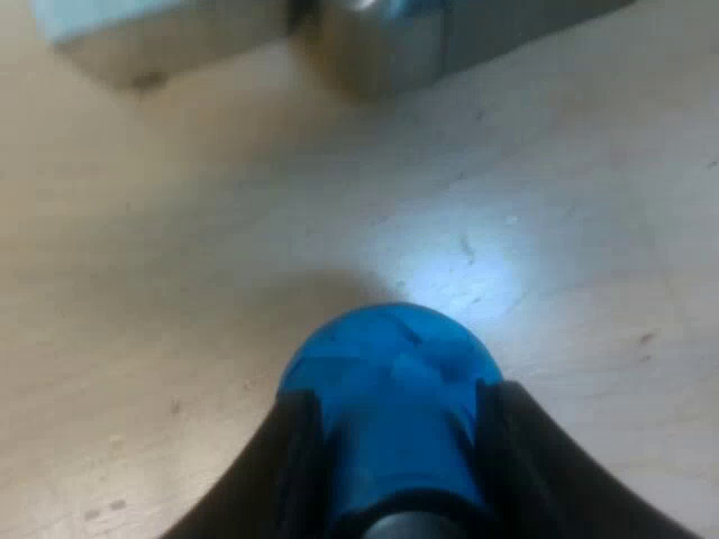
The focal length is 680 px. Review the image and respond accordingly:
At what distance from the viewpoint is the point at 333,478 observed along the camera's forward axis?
0.322 feet

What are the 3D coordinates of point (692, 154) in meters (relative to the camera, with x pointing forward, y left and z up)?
(0.202, -0.095, 0.039)

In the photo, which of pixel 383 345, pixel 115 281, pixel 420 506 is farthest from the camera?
pixel 115 281

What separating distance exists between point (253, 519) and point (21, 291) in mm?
134

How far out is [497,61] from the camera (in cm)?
19.4

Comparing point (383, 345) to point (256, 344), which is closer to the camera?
point (383, 345)

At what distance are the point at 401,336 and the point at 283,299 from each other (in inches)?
2.57

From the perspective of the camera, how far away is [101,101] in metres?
0.183

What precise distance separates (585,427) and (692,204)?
7.3cm

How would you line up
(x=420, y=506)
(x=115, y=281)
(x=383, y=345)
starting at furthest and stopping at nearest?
(x=115, y=281) > (x=383, y=345) > (x=420, y=506)

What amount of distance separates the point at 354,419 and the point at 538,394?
10.3 cm

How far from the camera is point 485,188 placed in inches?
7.70

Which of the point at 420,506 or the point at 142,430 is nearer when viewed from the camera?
the point at 420,506

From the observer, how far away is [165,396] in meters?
0.188

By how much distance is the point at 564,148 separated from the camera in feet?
0.649

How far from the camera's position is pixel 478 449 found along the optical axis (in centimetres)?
9.7

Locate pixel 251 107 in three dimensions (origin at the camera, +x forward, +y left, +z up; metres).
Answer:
(0.188, 0.032, 0.049)

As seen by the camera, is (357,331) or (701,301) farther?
(701,301)

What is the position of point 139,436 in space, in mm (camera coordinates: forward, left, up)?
(188, 63, -41)

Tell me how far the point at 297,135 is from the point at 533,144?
6.7 cm

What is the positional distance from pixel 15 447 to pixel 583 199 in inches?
6.79

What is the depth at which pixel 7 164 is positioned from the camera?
7.15 inches

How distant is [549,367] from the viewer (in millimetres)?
200
